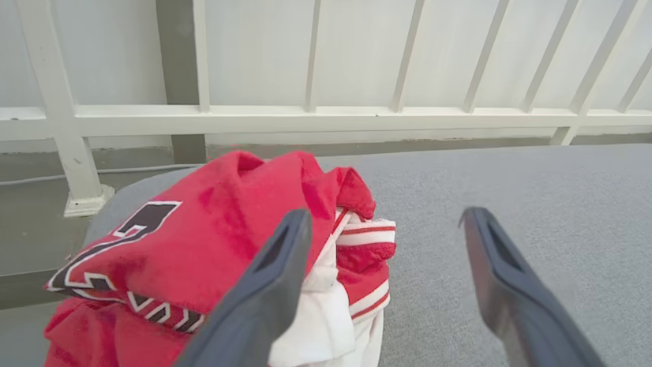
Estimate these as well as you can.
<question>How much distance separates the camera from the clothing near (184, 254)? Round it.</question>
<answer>0.18 m</answer>
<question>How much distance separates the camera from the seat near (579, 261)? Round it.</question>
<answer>0.33 m</answer>
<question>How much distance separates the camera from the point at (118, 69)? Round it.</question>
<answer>0.85 m</answer>
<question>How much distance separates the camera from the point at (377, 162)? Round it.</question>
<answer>0.43 m</answer>
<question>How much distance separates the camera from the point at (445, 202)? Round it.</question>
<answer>0.38 m</answer>
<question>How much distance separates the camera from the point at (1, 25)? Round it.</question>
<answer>0.74 m</answer>
